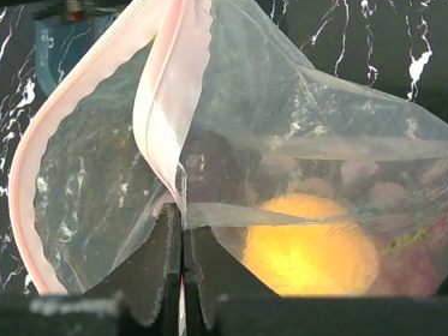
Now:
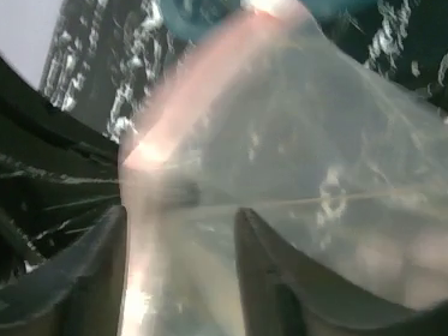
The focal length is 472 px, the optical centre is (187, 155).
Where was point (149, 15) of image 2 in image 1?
[24, 96]
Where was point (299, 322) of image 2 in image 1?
on the gripper
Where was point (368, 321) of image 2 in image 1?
on the gripper
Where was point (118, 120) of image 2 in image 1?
out of view
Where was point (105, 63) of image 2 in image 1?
out of view
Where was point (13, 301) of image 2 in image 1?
on the gripper
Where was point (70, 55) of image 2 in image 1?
out of view
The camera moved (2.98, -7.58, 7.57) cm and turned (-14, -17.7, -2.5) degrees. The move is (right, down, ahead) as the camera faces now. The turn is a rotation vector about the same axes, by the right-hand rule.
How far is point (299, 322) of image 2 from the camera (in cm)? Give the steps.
Same point in image 1: it moves with the camera, so can't triangulate
Estimated depth ≈ 7.0 cm
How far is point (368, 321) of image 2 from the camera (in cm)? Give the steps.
Same point in image 1: it moves with the camera, so can't triangulate
Estimated depth ≈ 4.1 cm
